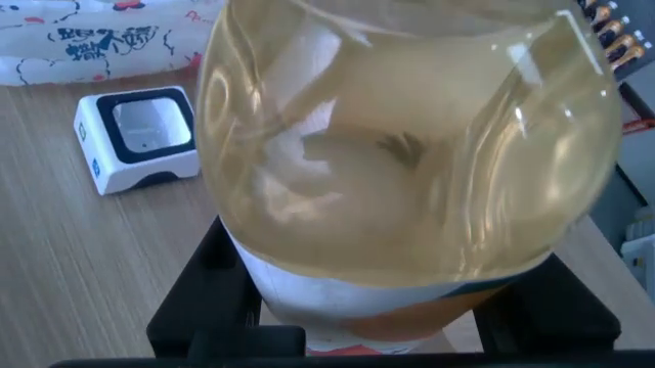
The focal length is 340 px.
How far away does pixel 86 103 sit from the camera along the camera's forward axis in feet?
1.072

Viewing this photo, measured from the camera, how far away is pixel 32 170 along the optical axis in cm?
31.8

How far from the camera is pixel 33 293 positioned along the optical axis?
278 millimetres

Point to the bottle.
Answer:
(410, 153)

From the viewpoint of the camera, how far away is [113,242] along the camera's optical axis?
329 millimetres

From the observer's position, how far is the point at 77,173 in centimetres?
34.0

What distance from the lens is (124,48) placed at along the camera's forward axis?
389mm

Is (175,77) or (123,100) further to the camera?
(175,77)

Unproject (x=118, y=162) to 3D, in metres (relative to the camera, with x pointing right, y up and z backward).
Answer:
(-0.203, 0.019, -0.323)

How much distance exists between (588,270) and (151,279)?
1.436ft

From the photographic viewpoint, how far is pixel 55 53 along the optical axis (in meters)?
0.345

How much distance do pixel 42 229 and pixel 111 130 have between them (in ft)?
0.356

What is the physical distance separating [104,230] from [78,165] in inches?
3.03

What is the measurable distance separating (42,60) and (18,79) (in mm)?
30

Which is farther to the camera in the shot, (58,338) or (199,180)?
(199,180)

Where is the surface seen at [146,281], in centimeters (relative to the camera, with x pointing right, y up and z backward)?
(-17.9, -10.0, -33.1)

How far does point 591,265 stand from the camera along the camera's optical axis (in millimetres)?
337

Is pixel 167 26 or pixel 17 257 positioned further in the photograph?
pixel 167 26
